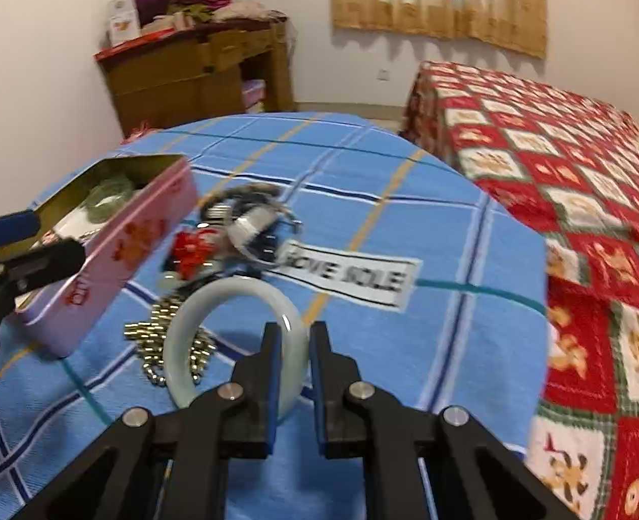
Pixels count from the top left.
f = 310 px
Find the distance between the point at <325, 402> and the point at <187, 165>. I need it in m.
Roughly 0.241 m.
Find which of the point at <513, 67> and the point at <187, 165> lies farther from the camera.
The point at <513, 67>.
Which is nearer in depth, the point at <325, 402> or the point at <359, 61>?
The point at <325, 402>.
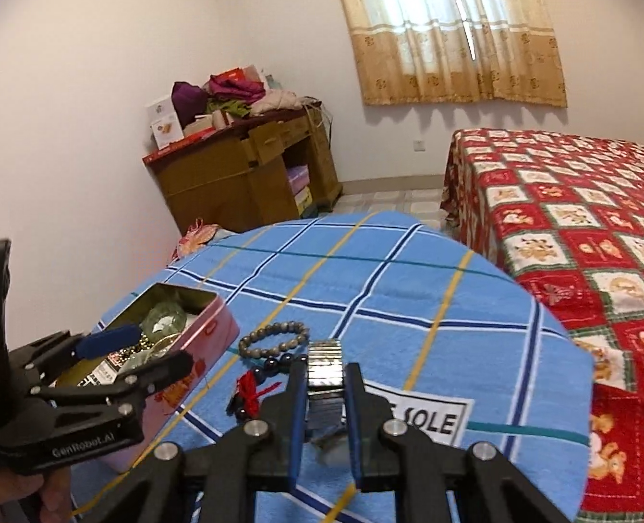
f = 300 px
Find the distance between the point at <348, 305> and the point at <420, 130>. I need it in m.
Roughly 2.045 m.
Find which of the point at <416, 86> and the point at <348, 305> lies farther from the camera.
The point at <416, 86>.
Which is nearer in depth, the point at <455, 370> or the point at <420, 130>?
The point at <455, 370>.
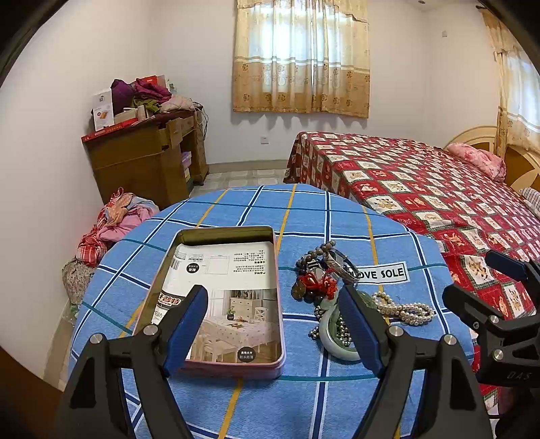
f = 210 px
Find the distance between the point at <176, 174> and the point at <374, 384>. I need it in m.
Roughly 1.436 m.
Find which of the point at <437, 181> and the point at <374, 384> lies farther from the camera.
The point at <437, 181>.
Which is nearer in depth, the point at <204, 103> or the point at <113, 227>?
The point at <113, 227>.
